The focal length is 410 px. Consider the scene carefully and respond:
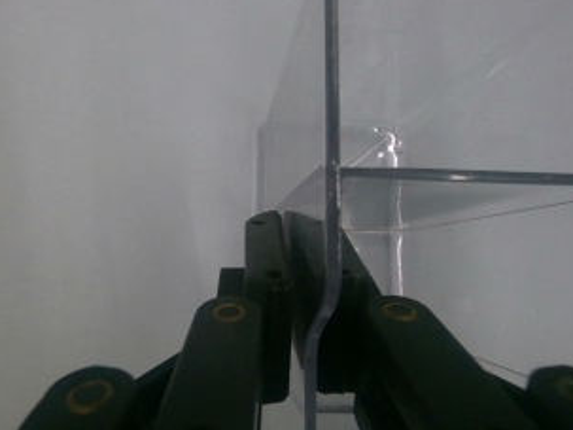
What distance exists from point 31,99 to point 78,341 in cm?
9.0

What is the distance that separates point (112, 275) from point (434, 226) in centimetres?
13.3

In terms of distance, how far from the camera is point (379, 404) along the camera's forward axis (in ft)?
0.21

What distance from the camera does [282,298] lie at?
0.07 meters

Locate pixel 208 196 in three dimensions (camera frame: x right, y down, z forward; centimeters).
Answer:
(-3.0, -0.7, 15.8)

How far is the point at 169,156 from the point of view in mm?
155

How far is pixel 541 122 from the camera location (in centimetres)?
21.1

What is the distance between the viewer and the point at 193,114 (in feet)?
0.53

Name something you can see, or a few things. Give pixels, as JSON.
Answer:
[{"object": "wall", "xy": [331, 133]}]

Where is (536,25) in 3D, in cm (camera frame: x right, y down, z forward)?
(12.2, -9.4, 21.6)

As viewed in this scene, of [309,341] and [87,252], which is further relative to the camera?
[87,252]

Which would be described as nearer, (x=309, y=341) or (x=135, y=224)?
(x=309, y=341)

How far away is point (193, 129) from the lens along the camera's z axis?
6.27 inches

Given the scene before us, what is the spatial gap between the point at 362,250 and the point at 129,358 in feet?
0.33

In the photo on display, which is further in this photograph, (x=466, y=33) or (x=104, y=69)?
(x=466, y=33)

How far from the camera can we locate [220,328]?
62 millimetres

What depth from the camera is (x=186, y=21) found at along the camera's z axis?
16.4cm

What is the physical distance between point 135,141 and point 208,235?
0.05m
